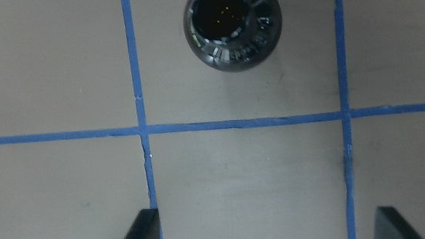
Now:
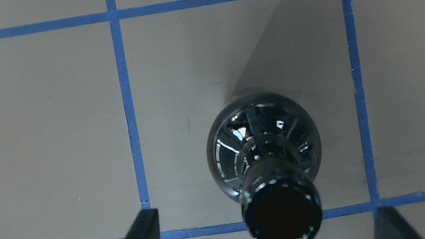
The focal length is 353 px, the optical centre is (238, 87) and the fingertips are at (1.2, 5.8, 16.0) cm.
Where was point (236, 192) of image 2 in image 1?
[211, 56]
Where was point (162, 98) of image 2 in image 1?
[157, 2]
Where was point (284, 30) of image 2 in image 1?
out of view
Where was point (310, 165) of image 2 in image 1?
[267, 38]
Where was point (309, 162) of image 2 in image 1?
[267, 36]
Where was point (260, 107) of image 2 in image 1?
out of view
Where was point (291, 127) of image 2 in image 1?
[257, 1]
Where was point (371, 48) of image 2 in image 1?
out of view
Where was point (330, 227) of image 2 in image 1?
[301, 131]
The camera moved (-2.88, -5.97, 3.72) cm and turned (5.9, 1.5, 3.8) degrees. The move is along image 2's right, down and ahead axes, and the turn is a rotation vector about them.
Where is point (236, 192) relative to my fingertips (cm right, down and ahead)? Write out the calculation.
Match in image 1: (211, 56)
Lens distortion: small
Without the rotation = (211, 56) rotated by (-5.9, -1.5, -3.8) degrees = (201, 95)
Disparity in y = 95 - 192 = -97 px
Pixels from centre = 95 - 87 = 8 px
Depth = (focal length * move down - pixels from centre * move ahead) / disparity = (353 * (-5.97) - 8 * 3.72) / (-97) = (-2107.41 - 29.76) / (-97) = -2137.17 / (-97) = 22.0 cm
Right of the camera = (x - centre x) * depth / focal length = (236 - 238) * 22.0 / 353 = -0.1 cm
Down from the camera = (y - centre y) * depth / focal length = (192 - 87) * 22.0 / 353 = 6.5 cm
Offset = (right, down, depth) - fingertips = (-0.1, 6.5, 22.0) - (1.2, 5.8, 16.0) = (-1.3, 0.7, 6.0) cm
Would the fingertips close on that exact spot? no
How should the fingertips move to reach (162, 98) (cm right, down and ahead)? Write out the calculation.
Match in image 1: (157, 2)
Lens distortion: small
Without the rotation = (157, 2) rotated by (-5.9, -1.5, -3.8) degrees = (145, 45)
Disparity in y = 45 - 98 = -53 px
Pixels from centre = 45 - 87 = -42 px
Depth = (focal length * move down - pixels from centre * move ahead) / disparity = (353 * (-5.97) - (-42) * 3.72) / (-53) = (-2107.41 - (-156.24)) / (-53) = -1951.17 / (-53) = 36.8 cm
Right of the camera = (x - centre x) * depth / focal length = (162 - 238) * 36.8 / 353 = -7.9 cm
Down from the camera = (y - centre y) * depth / focal length = (98 - 87) * 36.8 / 353 = 1.1 cm
Offset = (right, down, depth) - fingertips = (-7.9, 1.1, 36.8) - (1.2, 5.8, 16.0) = (-9.1, -4.7, 20.8) cm
Would the fingertips close on that exact spot? no
